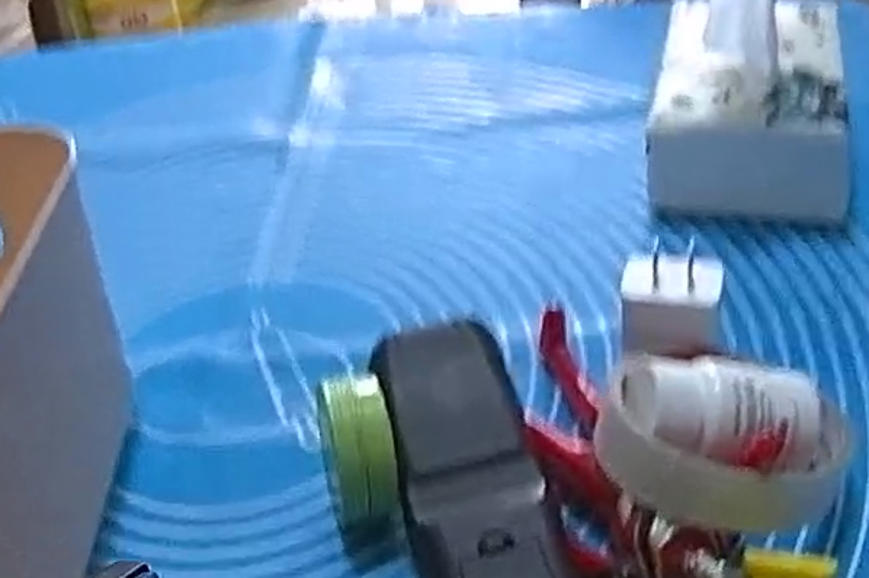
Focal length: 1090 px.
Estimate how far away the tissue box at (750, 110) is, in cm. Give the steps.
Actual span ≈ 8.7 cm
Edge pixels: (652, 107), (848, 114)
Span in the image = √((848 - 652)² + (114 - 107)²) = 196 px
Distance = focal length × actual span / span in the image = 1090 × 8.7 / 196 = 48.4 cm
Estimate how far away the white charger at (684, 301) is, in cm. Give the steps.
Actual span ≈ 3.6 cm
Edge pixels: (621, 301), (722, 301)
Span in the image = 722 - 621 = 101 px
Distance = focal length × actual span / span in the image = 1090 × 3.6 / 101 = 38.9 cm
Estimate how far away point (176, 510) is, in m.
0.377
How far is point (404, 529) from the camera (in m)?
0.367
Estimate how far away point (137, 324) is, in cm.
45.9
